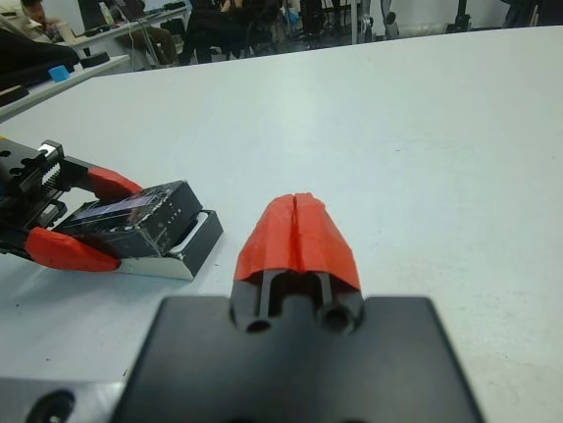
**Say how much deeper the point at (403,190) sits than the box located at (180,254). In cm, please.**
3.7 centimetres

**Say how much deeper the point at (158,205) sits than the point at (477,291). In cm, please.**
3.8 centimetres

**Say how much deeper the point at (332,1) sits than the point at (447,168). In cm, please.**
297.1 centimetres

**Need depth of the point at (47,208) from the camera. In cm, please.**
21.8 centimetres

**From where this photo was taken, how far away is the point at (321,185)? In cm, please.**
24.5 centimetres

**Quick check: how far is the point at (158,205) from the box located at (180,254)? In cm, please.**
3.2 centimetres

